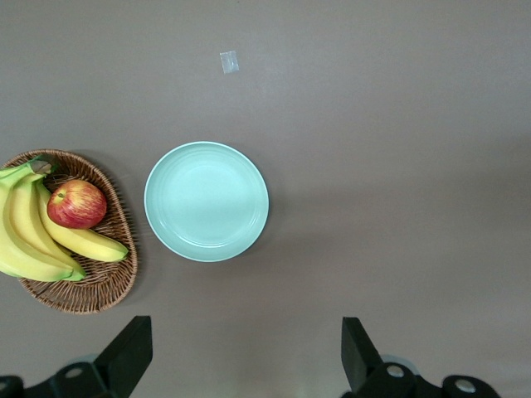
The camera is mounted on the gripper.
<question>Quick one: the red-yellow apple relative to the gripper fingertips, in millimeters, axes x right, y up, z backward?</question>
<answer>(-265, 60, -295)</answer>
